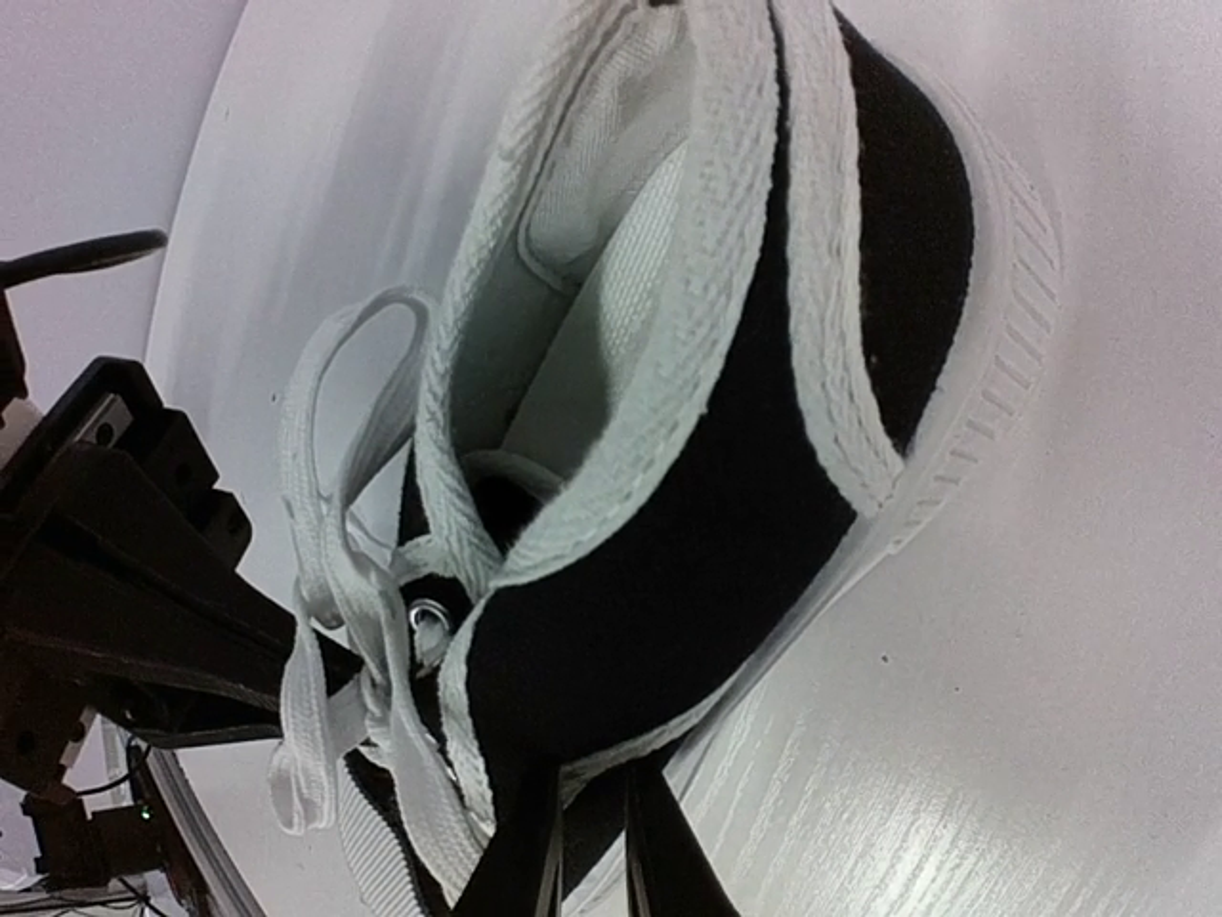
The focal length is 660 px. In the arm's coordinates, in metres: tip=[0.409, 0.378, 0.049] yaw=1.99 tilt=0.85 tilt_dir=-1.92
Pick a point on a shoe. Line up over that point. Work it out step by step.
Shoe: pixel (745, 319)
Spot straight below the gripper: (593, 794)
Gap right in the image ≈ 0.039 m
Gap up in the image ≈ 0.060 m
Image right, in the arm's axes = (cos(yaw), sin(yaw)) = (cos(1.99), sin(1.99)) = (-0.407, 0.913)
Image up, in the arm's axes = (-sin(yaw), cos(yaw)) = (-0.913, -0.407)
Move = gap right * image right + gap up * image up = 0.039 * (-0.407, 0.913) + 0.060 * (-0.913, -0.407) = (-0.071, 0.011) m
New position = tip + move = (0.409, 0.378) + (-0.071, 0.011) = (0.338, 0.389) m
Distance to move = sqrt((-0.071)^2 + 0.011^2) = 0.072 m
Lined up before the move (within 0.02 m)? 0.072 >= 0.02, so no
